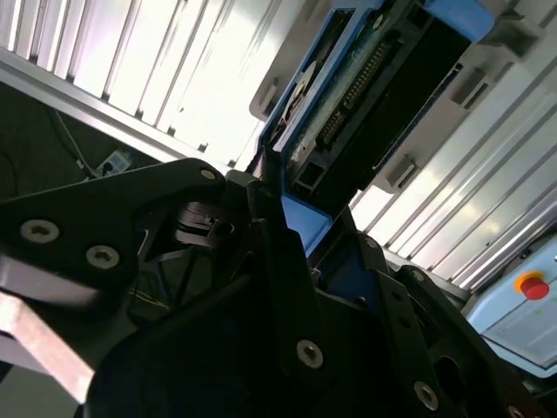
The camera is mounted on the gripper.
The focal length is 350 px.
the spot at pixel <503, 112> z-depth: 38 centimeters.
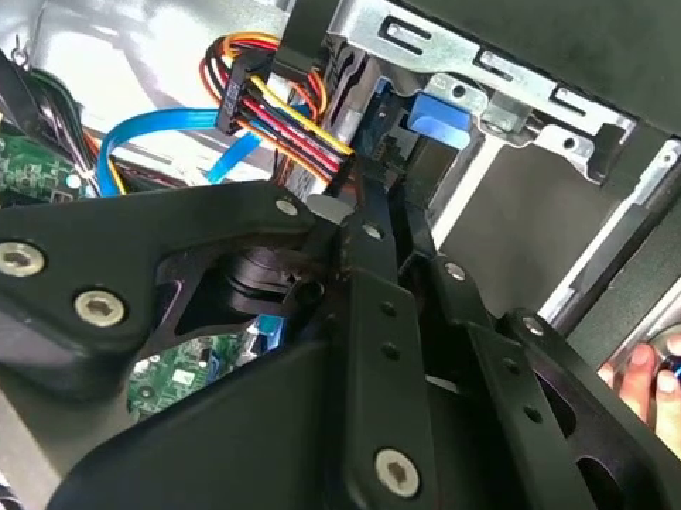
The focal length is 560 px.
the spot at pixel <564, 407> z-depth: 11 centimeters.
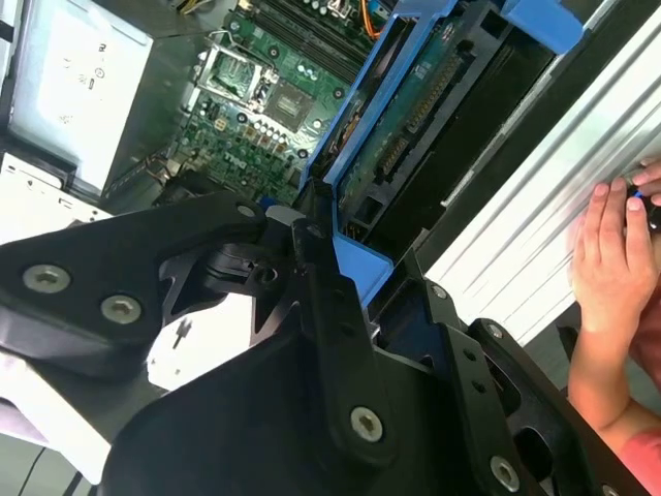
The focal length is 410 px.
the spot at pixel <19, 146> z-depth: 31 centimeters.
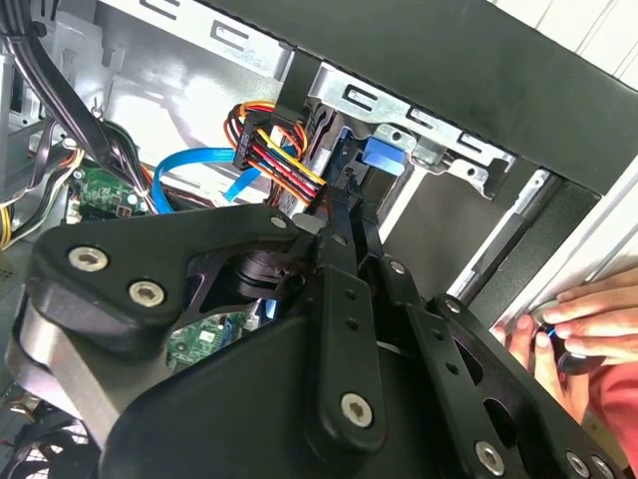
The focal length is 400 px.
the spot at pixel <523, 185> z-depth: 16 centimeters.
